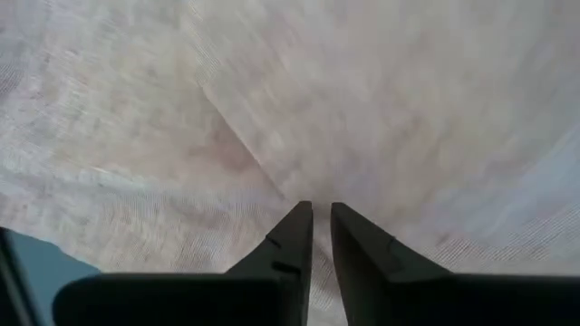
<question>How much distance separates the camera from the spot at (565, 244)? Answer in cm.</question>
<answer>11 cm, roughly.</answer>
<question>the depth at the spot at (406, 263)? Answer in cm.</question>
<answer>The camera is 6 cm from the spot at (406, 263).</answer>
<question>Distance of the spot at (112, 134) from the lens? Answer in cm.</question>
<answer>I'd say 13 cm.</answer>
<question>The spot at (70, 147) — depth? Answer in cm.</question>
<answer>Close to 14 cm.</answer>
